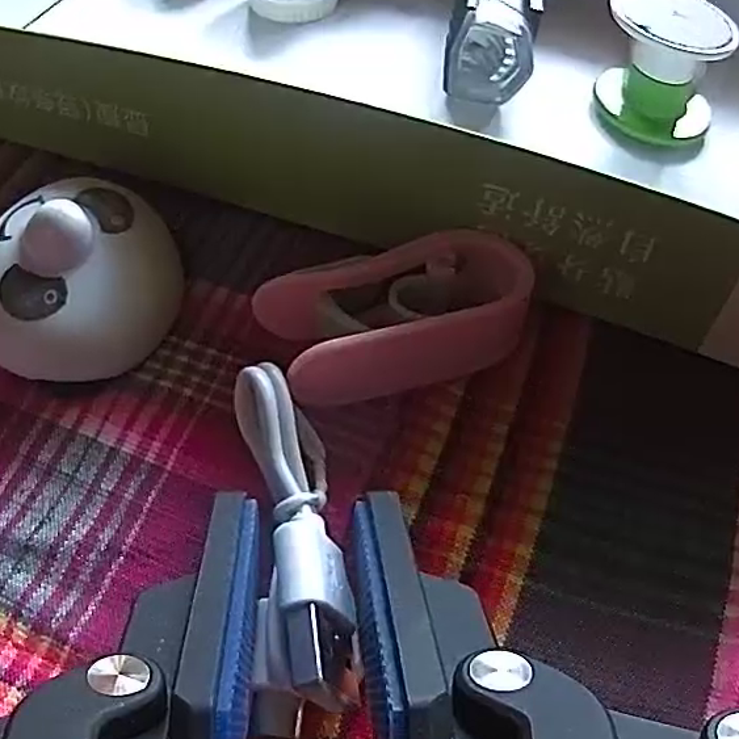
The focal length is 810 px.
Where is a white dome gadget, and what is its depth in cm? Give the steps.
Position in the image: (72, 290)
Edges: (2, 215), (145, 358)
Apparent size = √((145 − 2)² + (358 − 215)²) = 202 px
Real size ≈ 3.9 cm
Depth = focal length × real size ÷ apparent size = 810 × 3.9 ÷ 202 = 15.6 cm
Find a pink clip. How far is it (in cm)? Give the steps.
Position in the image: (422, 314)
Edges: (383, 253), (419, 386)
Apparent size = √((419 − 383)² + (386 − 253)²) = 138 px
Real size ≈ 2.5 cm
Depth = focal length × real size ÷ apparent size = 810 × 2.5 ÷ 138 = 14.7 cm
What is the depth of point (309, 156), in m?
0.155
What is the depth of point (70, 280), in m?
0.144
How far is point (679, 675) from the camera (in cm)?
11.1
